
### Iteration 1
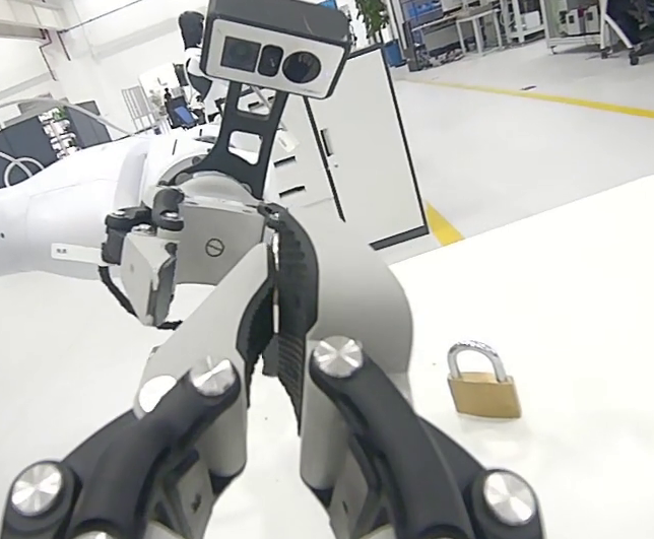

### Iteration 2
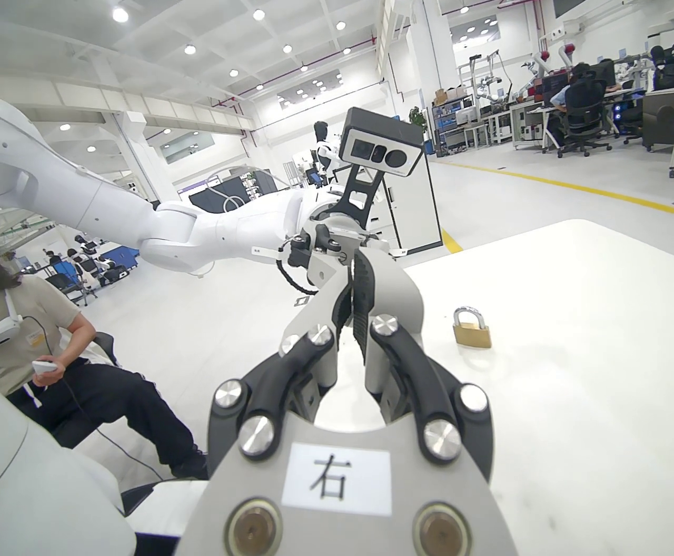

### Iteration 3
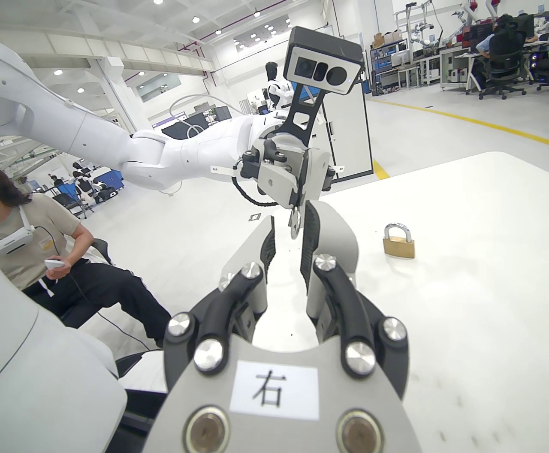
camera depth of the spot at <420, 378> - 192 mm
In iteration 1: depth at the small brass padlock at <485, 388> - 367 mm
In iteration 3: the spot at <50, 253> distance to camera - 929 mm
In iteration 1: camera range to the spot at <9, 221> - 381 mm
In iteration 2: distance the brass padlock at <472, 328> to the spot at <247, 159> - 7463 mm
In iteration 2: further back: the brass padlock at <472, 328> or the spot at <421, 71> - the spot at <421, 71>
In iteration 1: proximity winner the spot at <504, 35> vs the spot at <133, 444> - the spot at <133, 444>
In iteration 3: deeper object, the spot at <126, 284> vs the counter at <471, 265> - the spot at <126, 284>
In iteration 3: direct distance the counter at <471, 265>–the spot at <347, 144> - 1971 mm
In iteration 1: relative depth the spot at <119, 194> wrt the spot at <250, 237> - 135 mm
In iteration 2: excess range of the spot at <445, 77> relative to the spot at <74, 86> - 1811 mm
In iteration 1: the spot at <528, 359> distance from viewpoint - 414 mm
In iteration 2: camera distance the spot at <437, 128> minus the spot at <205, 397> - 4297 mm
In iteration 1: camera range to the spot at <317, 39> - 236 mm
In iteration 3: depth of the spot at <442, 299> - 246 mm
